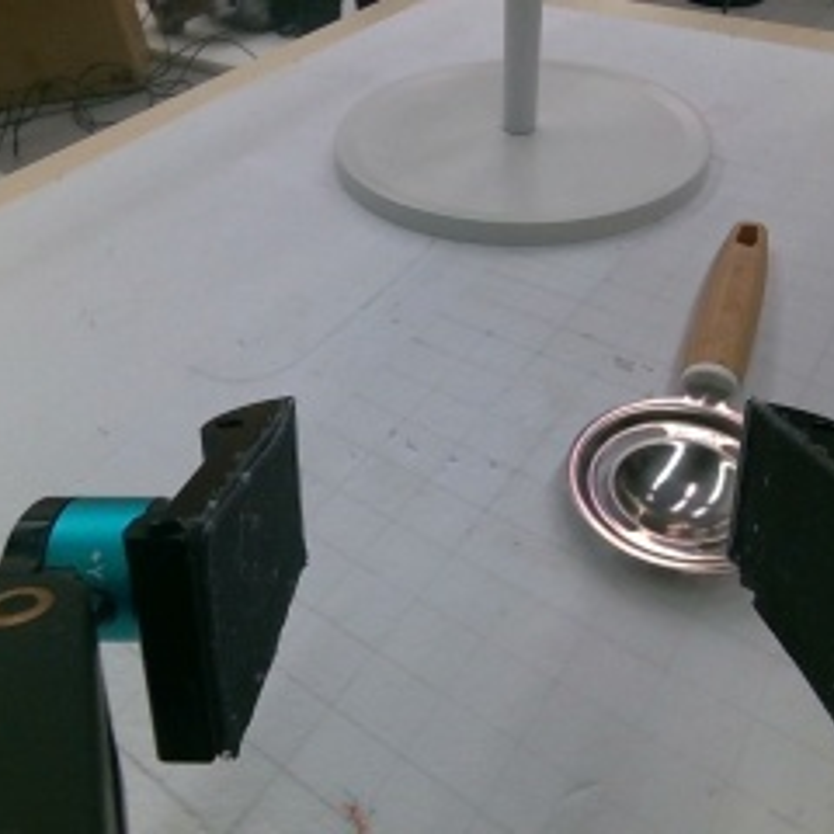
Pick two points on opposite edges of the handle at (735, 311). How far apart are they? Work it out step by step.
Real span ≈ 2.2 cm
Edge pixels: (701, 303), (758, 317)
Span in the image = sqrt((758 - 701)^2 + (317 - 303)^2) = 59 px
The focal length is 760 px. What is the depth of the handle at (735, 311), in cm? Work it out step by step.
Distance from the camera = focal length * real span / span in the image = 760 * 2.2 / 59 = 28.3 cm
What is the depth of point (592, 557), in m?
0.234
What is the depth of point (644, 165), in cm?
39.0
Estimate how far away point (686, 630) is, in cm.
21.5
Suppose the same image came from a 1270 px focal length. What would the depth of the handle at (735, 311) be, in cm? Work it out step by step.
Distance from the camera = focal length * real span / span in the image = 1270 * 2.2 / 59 = 47.4 cm
